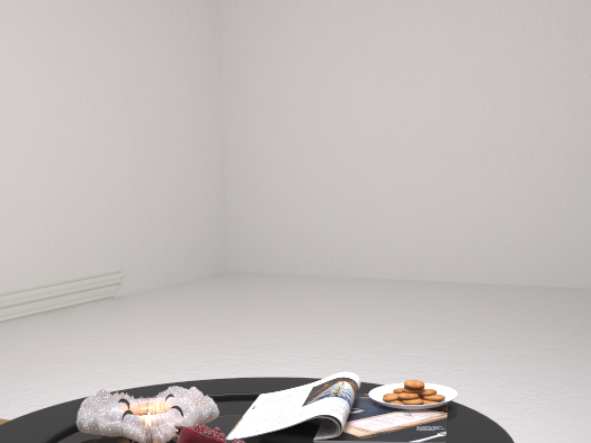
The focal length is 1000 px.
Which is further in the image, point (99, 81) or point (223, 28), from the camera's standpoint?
point (223, 28)

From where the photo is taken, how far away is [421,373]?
13.3 feet

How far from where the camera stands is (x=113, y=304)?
612cm

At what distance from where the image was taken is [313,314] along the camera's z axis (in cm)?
553

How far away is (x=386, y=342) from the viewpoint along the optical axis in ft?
15.5

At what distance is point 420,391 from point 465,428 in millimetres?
173

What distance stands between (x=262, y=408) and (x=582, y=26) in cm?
476

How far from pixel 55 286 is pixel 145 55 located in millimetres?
1707

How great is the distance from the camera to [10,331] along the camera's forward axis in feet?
17.4

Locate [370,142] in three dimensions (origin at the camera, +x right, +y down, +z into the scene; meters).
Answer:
(0.51, -0.54, 6.80)

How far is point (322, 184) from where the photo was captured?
23.0ft

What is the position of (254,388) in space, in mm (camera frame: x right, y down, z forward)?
(-83, 343, 2060)

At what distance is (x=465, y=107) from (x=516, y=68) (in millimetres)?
412

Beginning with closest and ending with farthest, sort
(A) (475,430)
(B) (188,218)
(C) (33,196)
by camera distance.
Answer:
1. (A) (475,430)
2. (C) (33,196)
3. (B) (188,218)

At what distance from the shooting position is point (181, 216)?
22.9ft

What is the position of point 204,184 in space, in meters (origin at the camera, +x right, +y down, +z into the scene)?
(-0.66, -0.27, 7.21)

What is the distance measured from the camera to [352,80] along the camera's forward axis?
269 inches

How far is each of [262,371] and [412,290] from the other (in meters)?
2.26

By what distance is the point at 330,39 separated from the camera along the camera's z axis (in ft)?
22.6

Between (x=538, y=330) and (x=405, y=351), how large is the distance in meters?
0.79

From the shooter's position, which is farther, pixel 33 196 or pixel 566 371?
pixel 33 196

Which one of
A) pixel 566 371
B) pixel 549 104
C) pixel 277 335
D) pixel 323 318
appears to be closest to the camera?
pixel 566 371

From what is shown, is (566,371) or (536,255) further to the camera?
(536,255)
